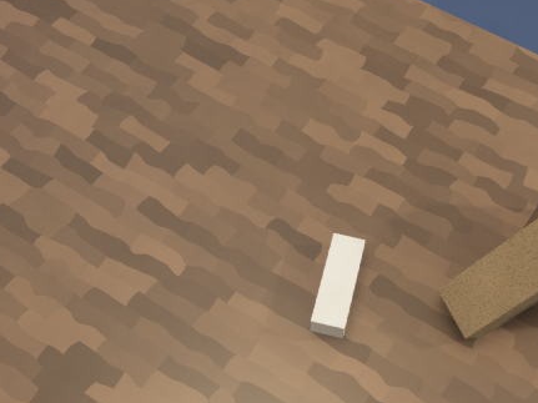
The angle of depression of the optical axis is 60°.
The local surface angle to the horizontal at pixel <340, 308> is 1°.
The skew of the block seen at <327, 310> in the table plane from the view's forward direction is 20°.
